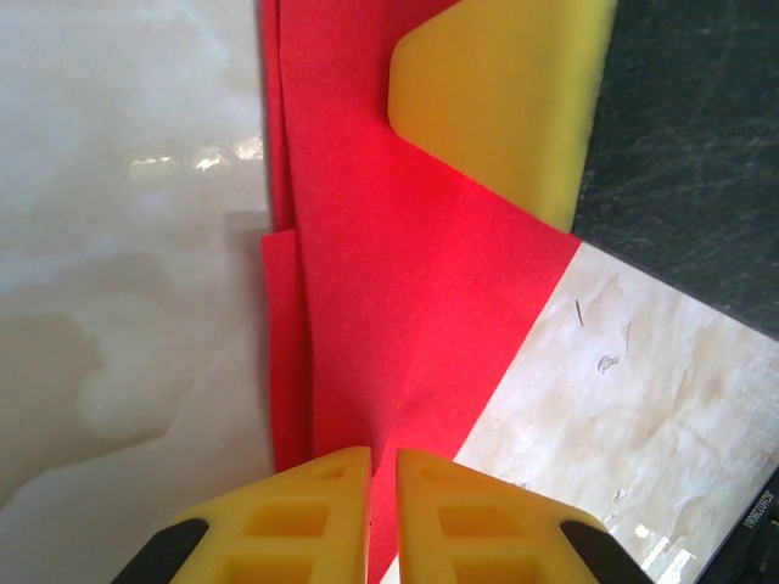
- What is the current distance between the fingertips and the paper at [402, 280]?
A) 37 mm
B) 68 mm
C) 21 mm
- A)
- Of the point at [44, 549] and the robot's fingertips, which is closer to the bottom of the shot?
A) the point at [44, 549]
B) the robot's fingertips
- A)
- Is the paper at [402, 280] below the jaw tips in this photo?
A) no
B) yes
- A)
